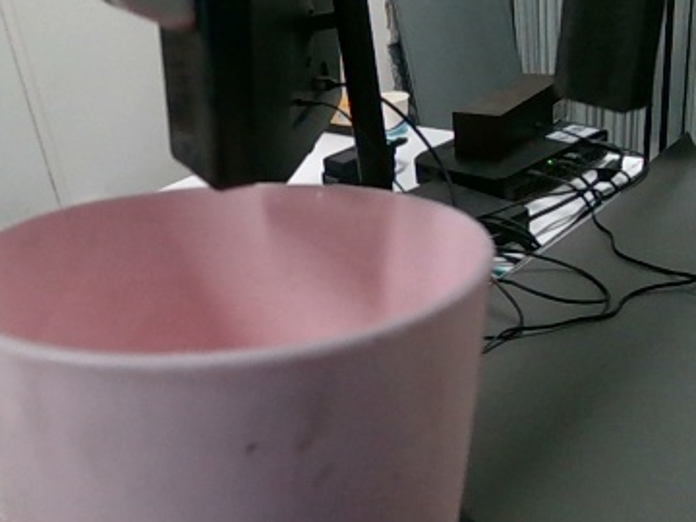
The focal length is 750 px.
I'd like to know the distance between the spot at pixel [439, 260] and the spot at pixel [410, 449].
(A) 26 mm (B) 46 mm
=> (B)
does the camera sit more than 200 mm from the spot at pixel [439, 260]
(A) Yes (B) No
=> (B)
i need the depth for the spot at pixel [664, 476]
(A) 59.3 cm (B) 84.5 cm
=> (A)
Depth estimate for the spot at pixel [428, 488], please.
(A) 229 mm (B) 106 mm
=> (B)
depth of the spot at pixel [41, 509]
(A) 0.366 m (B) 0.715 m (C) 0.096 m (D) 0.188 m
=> (C)
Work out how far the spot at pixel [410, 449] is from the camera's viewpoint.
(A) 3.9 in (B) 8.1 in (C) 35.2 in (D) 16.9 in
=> (A)
